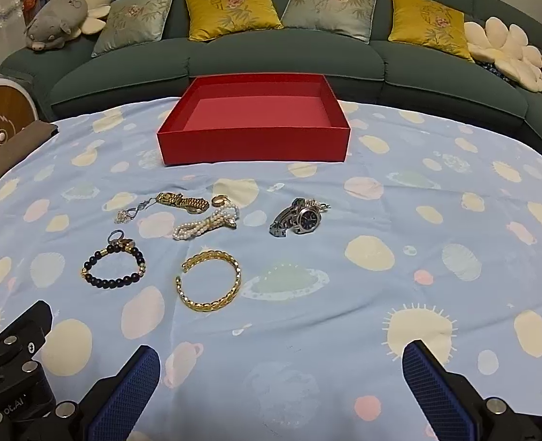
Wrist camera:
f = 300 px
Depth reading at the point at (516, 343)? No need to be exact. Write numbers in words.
Nineteen centimetres
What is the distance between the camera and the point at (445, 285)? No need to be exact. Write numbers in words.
Twenty-four centimetres
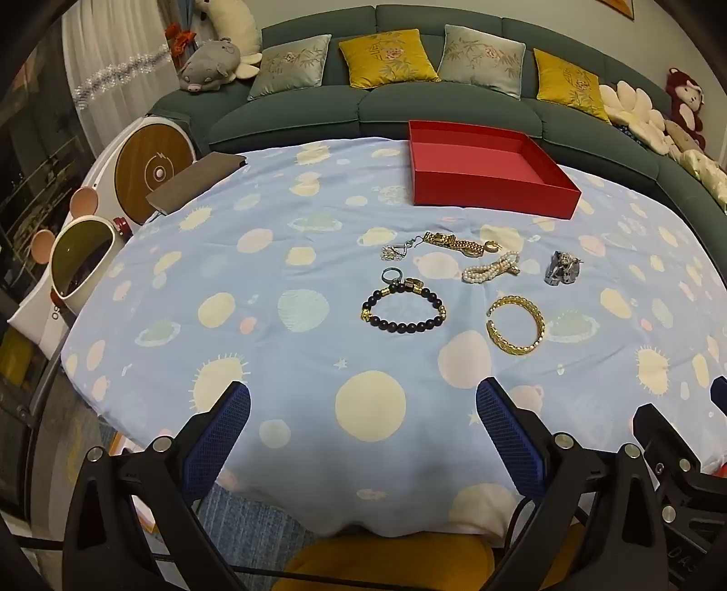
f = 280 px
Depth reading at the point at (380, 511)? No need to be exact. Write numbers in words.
Fifteen centimetres
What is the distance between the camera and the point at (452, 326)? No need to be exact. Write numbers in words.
Twenty-three centimetres
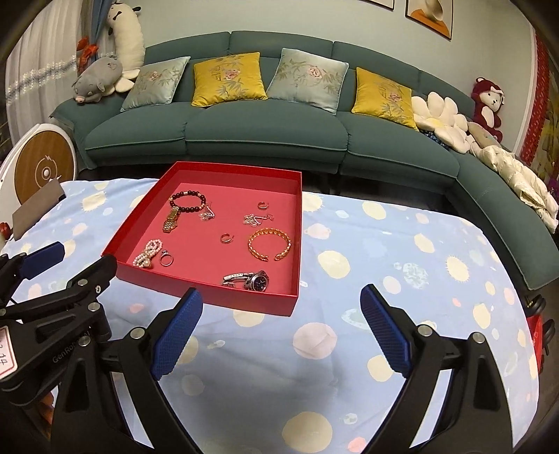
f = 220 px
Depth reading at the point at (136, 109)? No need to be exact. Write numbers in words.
Ninety-three centimetres
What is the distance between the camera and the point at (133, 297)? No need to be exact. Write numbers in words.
Twenty-one centimetres
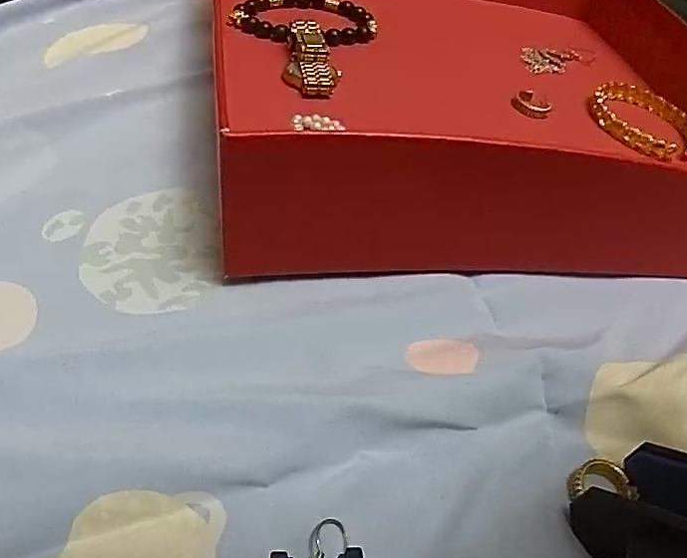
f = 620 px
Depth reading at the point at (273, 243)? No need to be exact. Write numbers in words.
Sixteen centimetres
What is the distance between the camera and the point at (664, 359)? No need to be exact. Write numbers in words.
Seventeen centimetres
